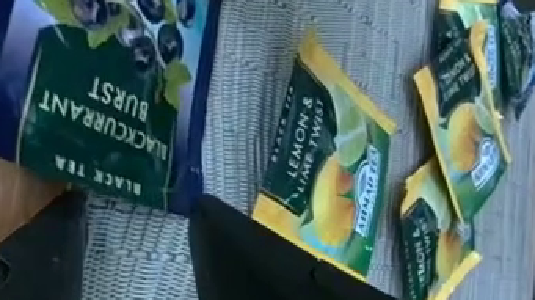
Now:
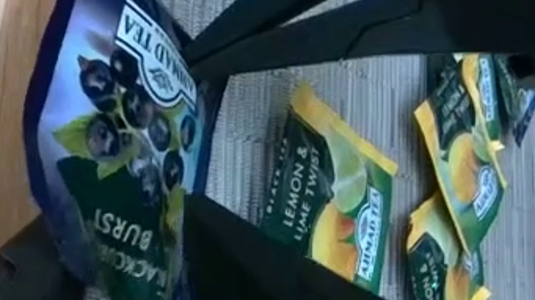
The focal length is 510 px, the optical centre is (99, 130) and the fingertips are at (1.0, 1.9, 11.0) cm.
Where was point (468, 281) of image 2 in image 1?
[459, 246]
